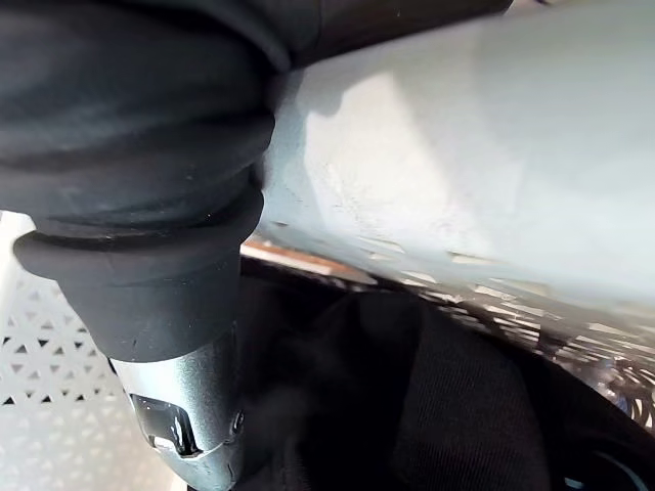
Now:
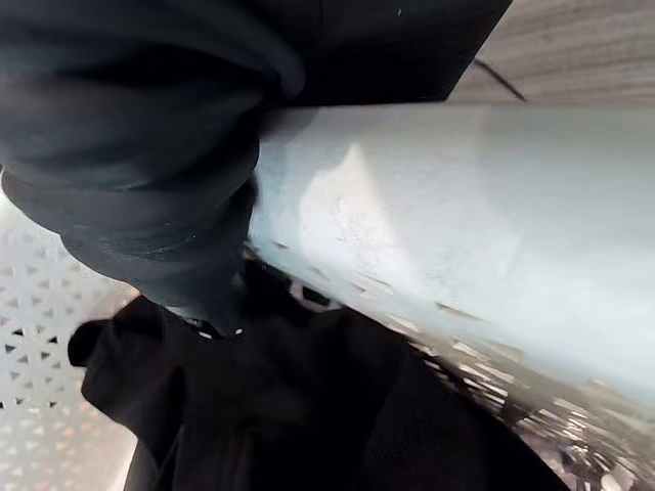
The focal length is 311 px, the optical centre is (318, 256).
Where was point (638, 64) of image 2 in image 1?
out of view
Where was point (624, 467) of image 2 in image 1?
out of view
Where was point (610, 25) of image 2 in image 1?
out of view
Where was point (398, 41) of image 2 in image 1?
out of view
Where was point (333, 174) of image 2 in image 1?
moved
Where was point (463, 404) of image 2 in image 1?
on the gripper
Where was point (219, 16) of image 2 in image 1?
on the gripper
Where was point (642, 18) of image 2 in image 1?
out of view
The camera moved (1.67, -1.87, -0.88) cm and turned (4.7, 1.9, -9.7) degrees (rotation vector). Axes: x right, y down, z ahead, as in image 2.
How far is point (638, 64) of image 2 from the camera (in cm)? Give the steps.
Same point in image 1: out of view, so can't triangulate
Estimated depth ≈ 49.6 cm
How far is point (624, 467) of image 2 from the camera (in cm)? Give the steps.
Same point in image 1: out of view, so can't triangulate
Estimated depth ≈ 8.9 cm
